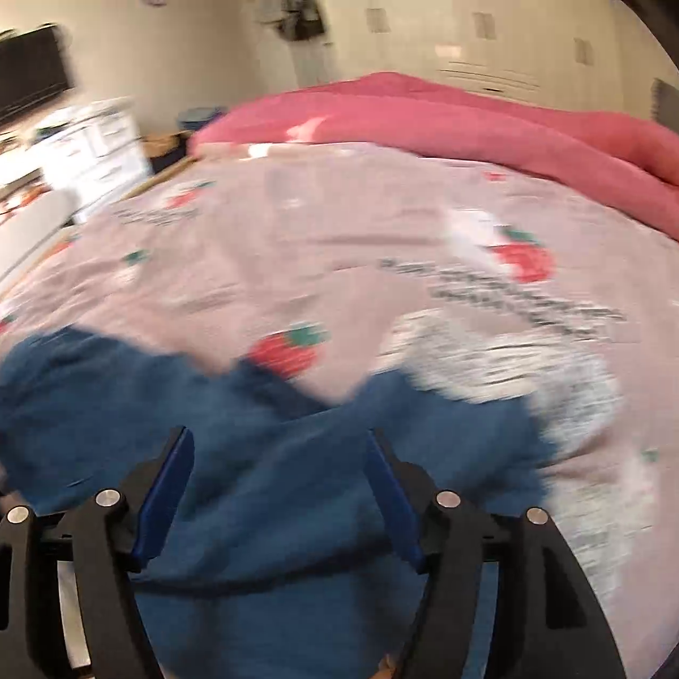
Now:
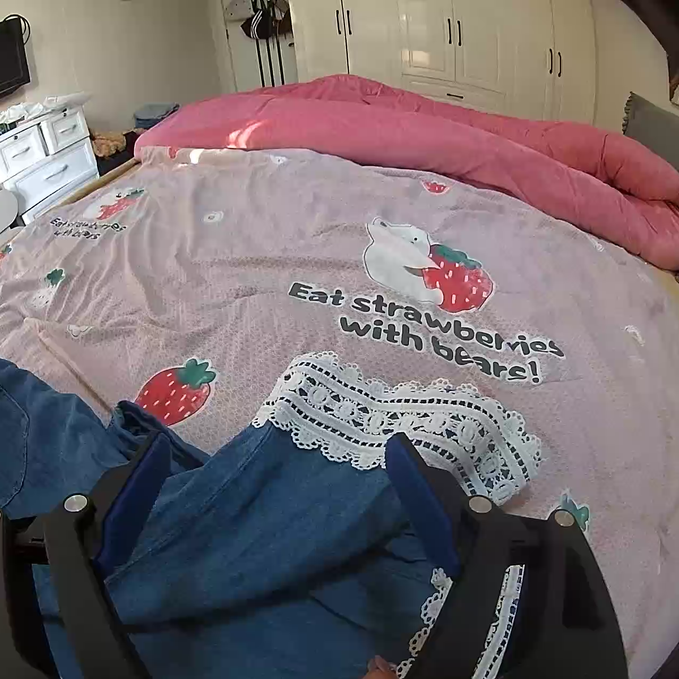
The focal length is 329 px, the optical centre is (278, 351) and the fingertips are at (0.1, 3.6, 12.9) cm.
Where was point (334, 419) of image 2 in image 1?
[446, 364]
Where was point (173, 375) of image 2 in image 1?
[284, 337]
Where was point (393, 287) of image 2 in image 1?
[470, 261]
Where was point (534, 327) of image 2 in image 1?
[595, 297]
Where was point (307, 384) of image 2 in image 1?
[421, 334]
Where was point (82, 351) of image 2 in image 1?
[179, 320]
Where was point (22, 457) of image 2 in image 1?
[123, 417]
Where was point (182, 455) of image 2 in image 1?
[303, 403]
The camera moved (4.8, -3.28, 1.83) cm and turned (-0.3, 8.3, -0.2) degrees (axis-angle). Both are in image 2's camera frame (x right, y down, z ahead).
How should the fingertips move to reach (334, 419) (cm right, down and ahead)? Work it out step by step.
Same point in image 1: (446, 364)
Lens distortion: large, but it mostly cancels out here
Corrected for the turn = (446, 364) rotated by (0.3, -8.3, 0.2) degrees = (390, 362)
Parallax in y = 362 − 419 = -57 px
Pixels from centre = 362 − 351 = 11 px
Depth = (focal length × move down − pixels from centre × move ahead) / parallax = (329 × (-3.28) − 11 × 1.83) / (-57) = (-1079.12 − 20.13) / (-57) = -1099.25 / (-57) = 19.3 cm
Right of the camera = (x − centre x) × depth / focal length = (334 − 278) × 19.3 / 329 = 3.3 cm
Down from the camera = (y − centre y) × depth / focal length = (419 − 351) × 19.3 / 329 = 4.0 cm
From the fingertips = (right, down, depth) − fingertips = (3.3, 4.0, 19.3) − (0.1, 3.6, 12.9) = (3.2, 0.4, 6.4) cm
Is that point where the fingertips would close? no
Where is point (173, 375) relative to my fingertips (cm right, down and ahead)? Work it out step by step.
Same point in image 1: (284, 337)
Lens distortion: small
Corrected for the turn = (284, 337) rotated by (0.3, -8.3, 0.2) degrees = (236, 335)
Parallax in x = 236 − 173 = 63 px
Pixels from centre = 236 − 278 = -42 px
Depth = (focal length × move right − pixels from centre × move ahead) / parallax = (329 × 4.8 − (-42) × 1.83) / 63 = (1579.2 − (-76.86)) / 63 = 1656.06 / 63 = 26.3 cm
Right of the camera ≈ -8.7 cm
Down from the camera ≈ 2.0 cm
From the fingertips = (right, down, depth) − fingertips = (-8.7, 2.0, 26.3) − (0.1, 3.6, 12.9) = (-8.8, -1.6, 13.4) cm
Is that point where the fingertips would close? no
